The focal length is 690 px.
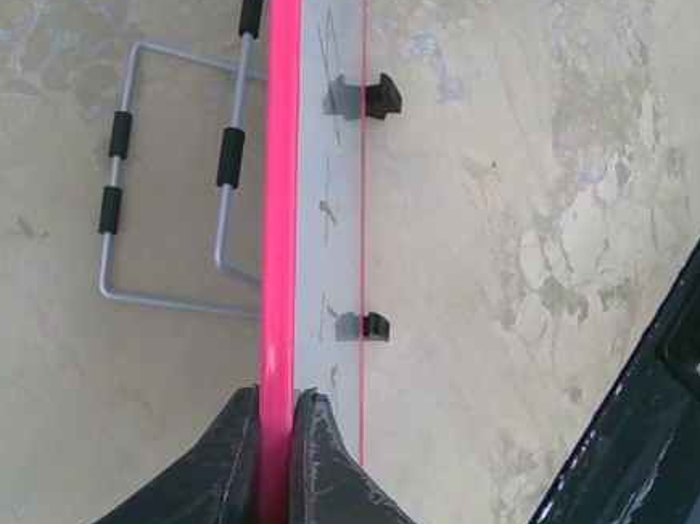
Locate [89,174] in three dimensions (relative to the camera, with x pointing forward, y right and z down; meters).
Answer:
(0.384, -0.147, -0.049)

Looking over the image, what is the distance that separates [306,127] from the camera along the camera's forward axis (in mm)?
141

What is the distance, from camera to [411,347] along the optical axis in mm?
460

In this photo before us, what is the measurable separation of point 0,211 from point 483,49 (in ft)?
1.163

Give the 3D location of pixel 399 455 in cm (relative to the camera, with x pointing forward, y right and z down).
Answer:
(44.4, 3.2, 12.6)

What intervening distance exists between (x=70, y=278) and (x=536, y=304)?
1.060ft

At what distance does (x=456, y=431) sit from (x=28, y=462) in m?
0.268

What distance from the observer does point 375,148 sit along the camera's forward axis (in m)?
0.471

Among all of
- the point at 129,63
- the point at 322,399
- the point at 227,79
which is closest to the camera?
the point at 322,399

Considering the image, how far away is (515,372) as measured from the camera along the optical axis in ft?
1.625

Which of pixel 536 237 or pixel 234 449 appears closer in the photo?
pixel 234 449

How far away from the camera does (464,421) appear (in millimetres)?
470

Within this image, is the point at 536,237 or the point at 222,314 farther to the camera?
the point at 536,237

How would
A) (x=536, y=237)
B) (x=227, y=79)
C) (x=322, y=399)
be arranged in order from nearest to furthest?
(x=322, y=399) < (x=227, y=79) < (x=536, y=237)

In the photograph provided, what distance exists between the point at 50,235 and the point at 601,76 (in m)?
0.441

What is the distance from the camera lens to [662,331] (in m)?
0.559

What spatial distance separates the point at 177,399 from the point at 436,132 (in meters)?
0.256

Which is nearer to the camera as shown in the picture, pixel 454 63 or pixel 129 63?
pixel 129 63

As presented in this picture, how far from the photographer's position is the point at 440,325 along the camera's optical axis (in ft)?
1.550

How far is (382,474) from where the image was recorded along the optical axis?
1.433ft

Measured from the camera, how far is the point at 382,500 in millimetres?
87

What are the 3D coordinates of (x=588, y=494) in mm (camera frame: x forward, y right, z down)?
(503, 173, 169)

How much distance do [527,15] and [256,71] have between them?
0.237 metres
